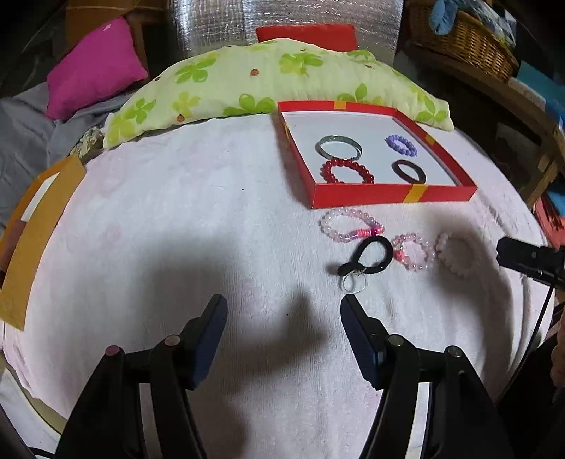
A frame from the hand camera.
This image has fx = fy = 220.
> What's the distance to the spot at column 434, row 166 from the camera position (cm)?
approximately 28 cm
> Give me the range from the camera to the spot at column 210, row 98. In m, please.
approximately 0.33 m
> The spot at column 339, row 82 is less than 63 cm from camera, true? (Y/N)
Y
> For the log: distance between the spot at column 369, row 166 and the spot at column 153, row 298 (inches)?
approximately 11 in
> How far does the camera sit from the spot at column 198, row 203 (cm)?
approximately 23 cm
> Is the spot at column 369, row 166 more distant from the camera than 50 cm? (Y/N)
N
